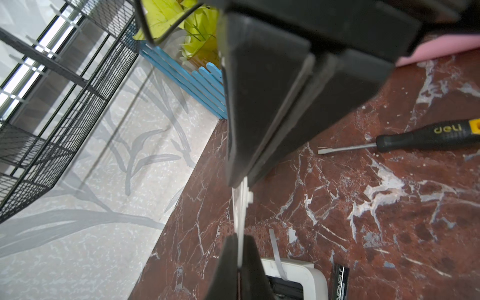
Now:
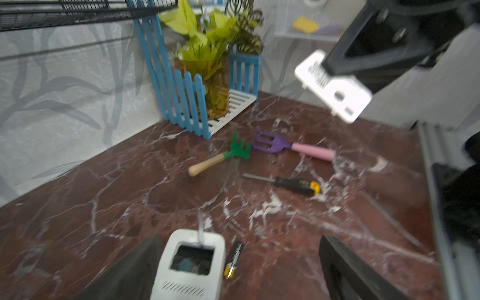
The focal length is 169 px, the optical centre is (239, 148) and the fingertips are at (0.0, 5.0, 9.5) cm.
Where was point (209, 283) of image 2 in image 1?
out of view
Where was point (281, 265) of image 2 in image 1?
out of view
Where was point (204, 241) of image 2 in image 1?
[286, 275]
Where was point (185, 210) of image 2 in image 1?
[264, 221]
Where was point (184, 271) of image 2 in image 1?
out of view
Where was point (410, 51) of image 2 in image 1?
out of view
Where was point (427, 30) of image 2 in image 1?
out of view
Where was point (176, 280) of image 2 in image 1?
out of view
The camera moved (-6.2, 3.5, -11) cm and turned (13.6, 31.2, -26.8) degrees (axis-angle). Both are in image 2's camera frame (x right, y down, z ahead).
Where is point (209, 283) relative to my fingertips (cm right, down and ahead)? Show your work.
Match in image 1: out of view, so can't triangulate
Depth by eye ≈ 21.3 cm
Right of the camera ≈ -3.8 cm
Down from the camera ≈ 15.9 cm
Offset = (right, down, depth) - fingertips = (-3.8, 15.9, 21.3) - (0.0, 5.0, 9.5) = (-3.8, 10.9, 11.8) cm
Between the fingers? no
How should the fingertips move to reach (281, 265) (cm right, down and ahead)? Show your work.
Match in image 1: out of view, so can't triangulate
Depth by eye ≈ 26.0 cm
Right of the camera ≈ 6.5 cm
Down from the camera ≈ 16.9 cm
Offset = (right, down, depth) - fingertips = (6.5, 16.9, 26.0) - (0.0, 5.0, 9.5) = (6.5, 11.9, 16.5) cm
Between the fingers? no
